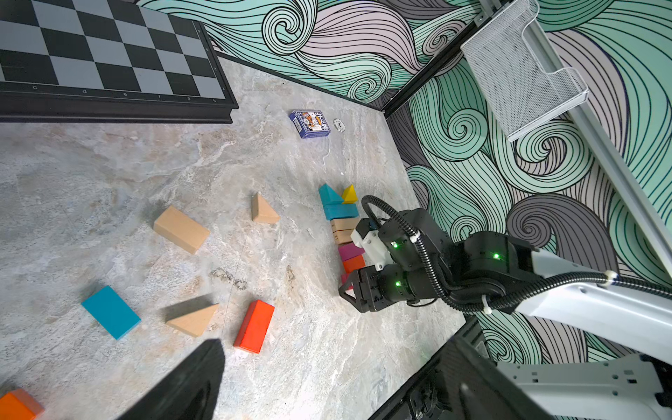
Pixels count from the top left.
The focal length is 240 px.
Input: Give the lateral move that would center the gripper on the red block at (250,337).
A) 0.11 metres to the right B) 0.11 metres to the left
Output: B
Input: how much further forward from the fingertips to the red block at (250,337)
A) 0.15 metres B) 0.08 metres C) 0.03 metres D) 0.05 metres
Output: A
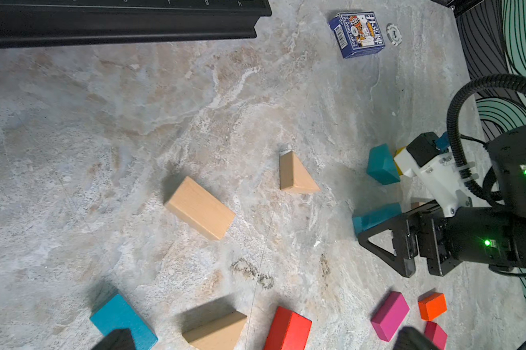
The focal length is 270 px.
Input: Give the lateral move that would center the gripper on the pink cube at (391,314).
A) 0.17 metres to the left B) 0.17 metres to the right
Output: B
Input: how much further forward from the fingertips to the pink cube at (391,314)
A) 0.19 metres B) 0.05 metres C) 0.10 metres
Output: A
